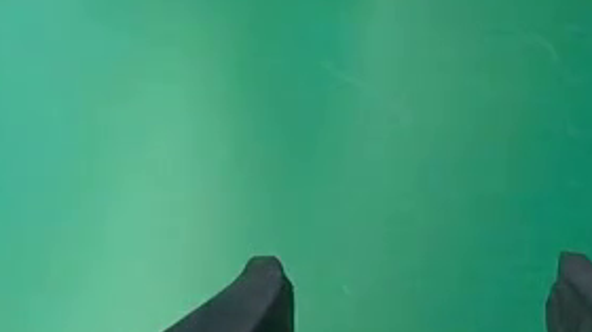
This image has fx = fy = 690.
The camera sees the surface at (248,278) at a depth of 3.9 in.
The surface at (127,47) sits 10.6 in from the camera.
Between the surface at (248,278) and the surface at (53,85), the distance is 7.1 in.
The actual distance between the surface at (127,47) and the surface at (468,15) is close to 5.7 in.
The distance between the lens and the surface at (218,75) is 10.4 in.
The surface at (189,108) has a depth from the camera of 9.9 in.
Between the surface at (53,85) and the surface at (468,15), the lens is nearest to the surface at (53,85).
